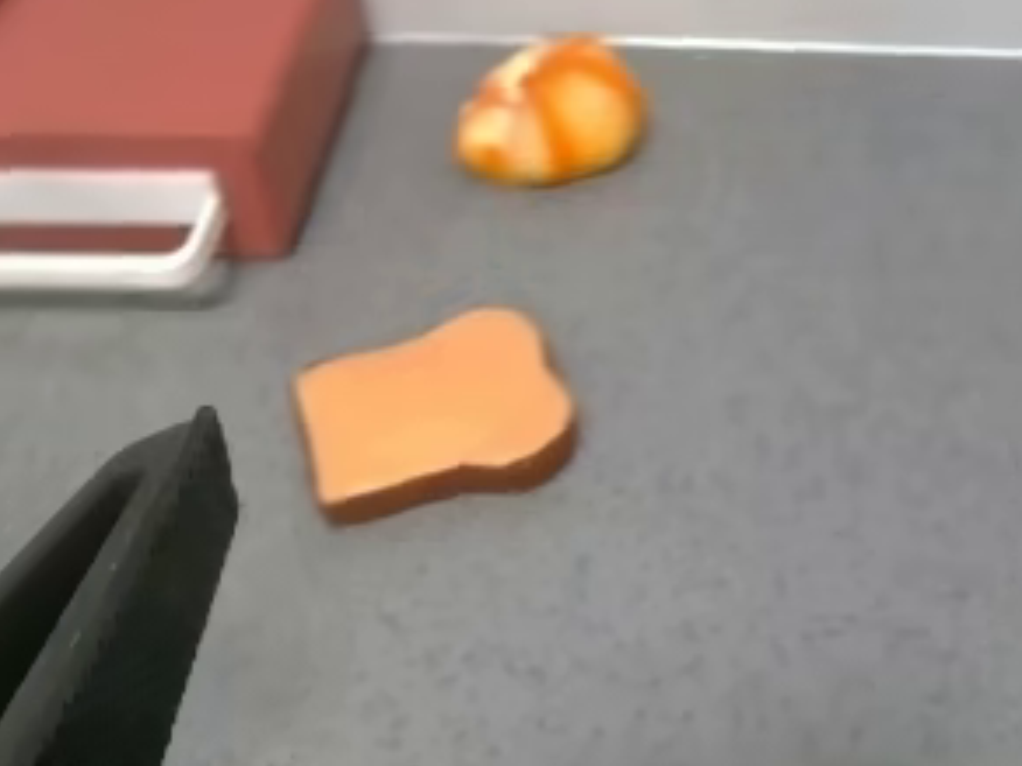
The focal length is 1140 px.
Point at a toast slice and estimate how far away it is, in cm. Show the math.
Position in the image: (442, 417)
Edges: (305, 440), (565, 385)
Apparent size = sqrt((565 - 305)^2 + (440 - 385)^2) = 266 px
Actual size ≈ 11.7 cm
Depth = focal length * actual size / apparent size = 1140 * 11.7 / 266 = 50.1 cm
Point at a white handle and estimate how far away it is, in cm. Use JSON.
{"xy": [47, 197], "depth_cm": 57.3}
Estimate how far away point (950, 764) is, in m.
0.416
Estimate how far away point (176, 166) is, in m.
0.554
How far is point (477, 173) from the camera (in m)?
0.633
